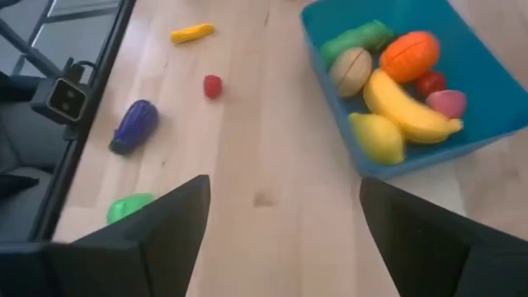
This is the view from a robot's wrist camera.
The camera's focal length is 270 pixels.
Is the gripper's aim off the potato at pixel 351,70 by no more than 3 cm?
no
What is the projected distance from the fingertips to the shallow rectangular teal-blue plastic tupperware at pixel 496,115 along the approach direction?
12.2 cm
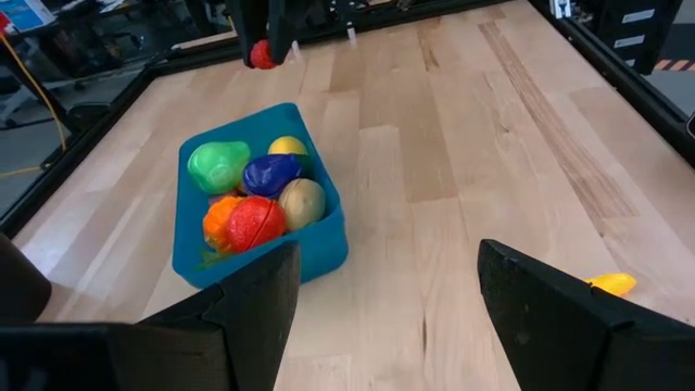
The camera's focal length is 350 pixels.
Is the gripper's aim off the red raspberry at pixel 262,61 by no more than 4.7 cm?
no
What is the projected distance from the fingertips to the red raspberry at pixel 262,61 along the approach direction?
20.9 cm
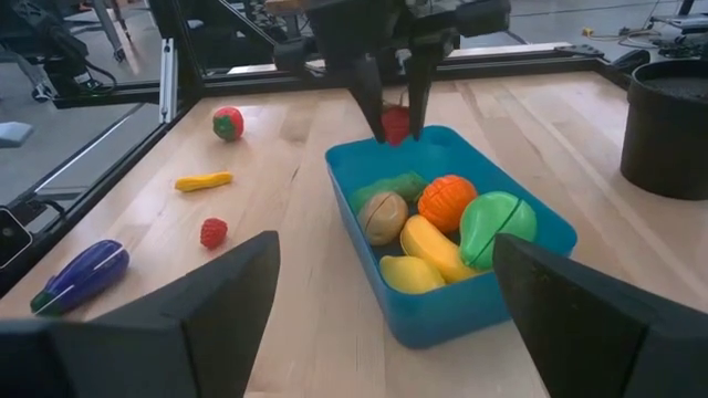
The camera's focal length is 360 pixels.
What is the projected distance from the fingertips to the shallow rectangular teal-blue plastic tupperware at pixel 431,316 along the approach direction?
8.4 cm
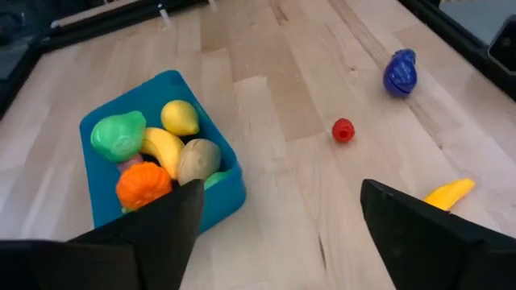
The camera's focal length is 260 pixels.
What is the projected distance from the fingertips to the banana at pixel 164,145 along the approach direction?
17.0 cm
